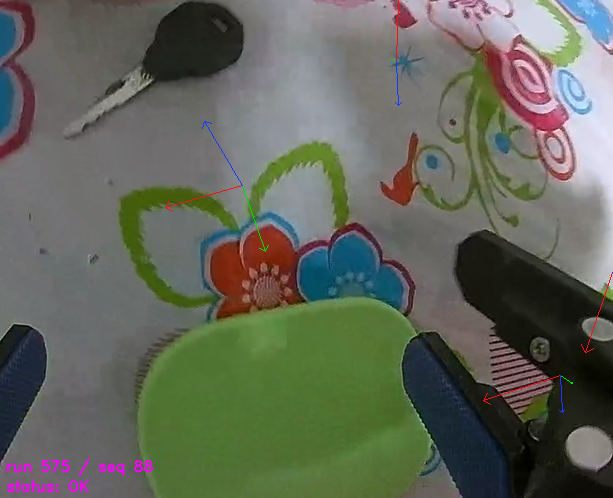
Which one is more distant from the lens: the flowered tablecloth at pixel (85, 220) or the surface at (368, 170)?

Probably the surface at (368, 170).

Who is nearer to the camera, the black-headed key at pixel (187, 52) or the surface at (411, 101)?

That would be the black-headed key at pixel (187, 52).

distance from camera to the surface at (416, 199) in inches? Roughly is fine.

The surface at (416, 199) sits about 6 in away.

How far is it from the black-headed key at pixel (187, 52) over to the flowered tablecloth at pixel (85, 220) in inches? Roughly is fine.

About 3 in.

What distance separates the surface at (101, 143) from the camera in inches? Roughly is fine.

The depth is 5 in.

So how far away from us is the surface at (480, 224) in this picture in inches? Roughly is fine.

About 7 in from the camera.

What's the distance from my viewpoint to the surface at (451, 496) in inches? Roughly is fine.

Around 6 in.

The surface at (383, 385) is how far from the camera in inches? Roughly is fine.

Estimated at 5 in.

